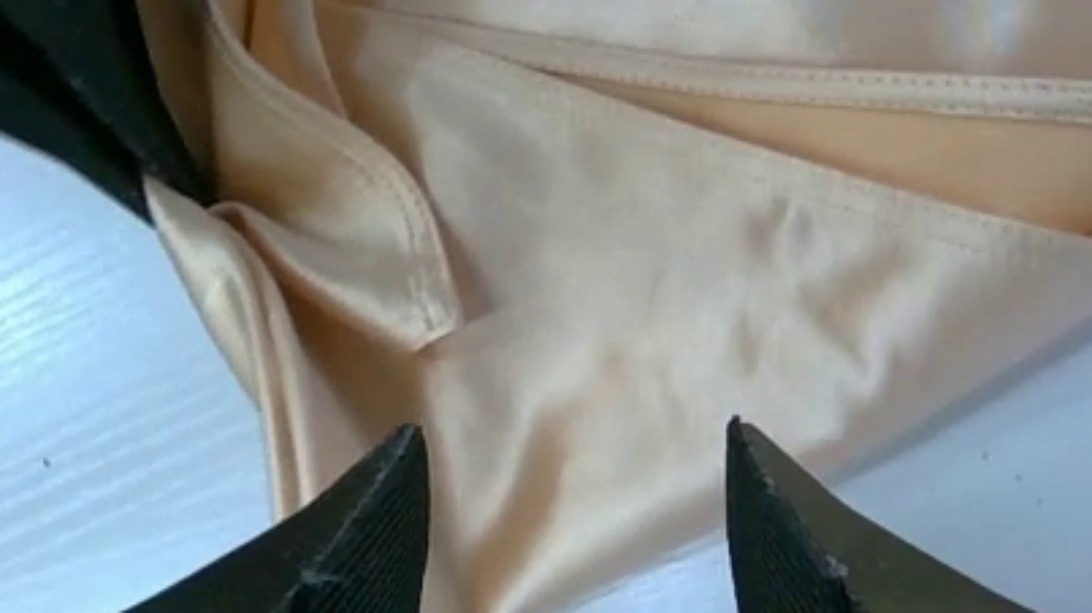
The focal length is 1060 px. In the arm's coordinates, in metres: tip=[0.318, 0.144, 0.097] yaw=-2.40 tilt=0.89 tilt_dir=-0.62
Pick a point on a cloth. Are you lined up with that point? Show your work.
Cloth: at (703, 42)
Going straight down, the gripper lands at: (676, 408)
Gap right in the picture ~ 0.007 m
Gap up in the picture ~ 0.079 m
Picture right, in the arm's axes = (cos(yaw), sin(yaw)) = (cos(-2.40), sin(-2.40)) = (-0.737, -0.675)
Picture up, in the arm's axes = (-sin(yaw), cos(yaw)) = (0.675, -0.737)
Move = gap right * picture right + gap up * picture up = 0.007 * (-0.737, -0.675) + 0.079 * (0.675, -0.737) = (0.048, -0.063) m
Goal = tip + move = (0.318, 0.144) + (0.048, -0.063) = (0.366, 0.081) m
Distance to move = sqrt(0.048**2 + (-0.063)**2) = 0.079 m
Lined up (within 0.02 m)? 0.079 >= 0.02, so no
